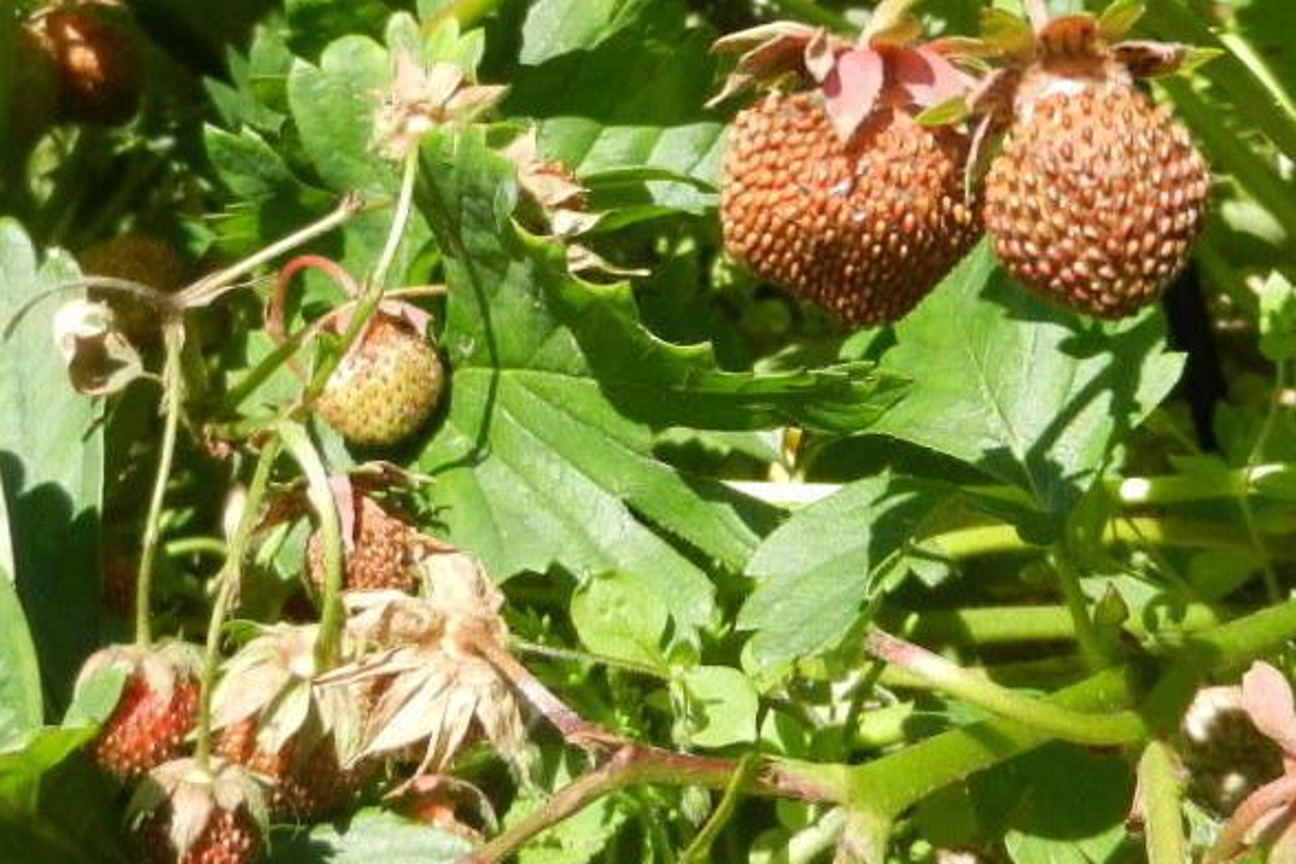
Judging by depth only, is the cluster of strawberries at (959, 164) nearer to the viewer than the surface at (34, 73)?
Yes.
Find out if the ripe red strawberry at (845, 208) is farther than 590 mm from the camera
No.
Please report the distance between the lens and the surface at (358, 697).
314 mm.
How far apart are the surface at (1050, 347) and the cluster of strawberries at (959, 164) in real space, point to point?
58 mm.
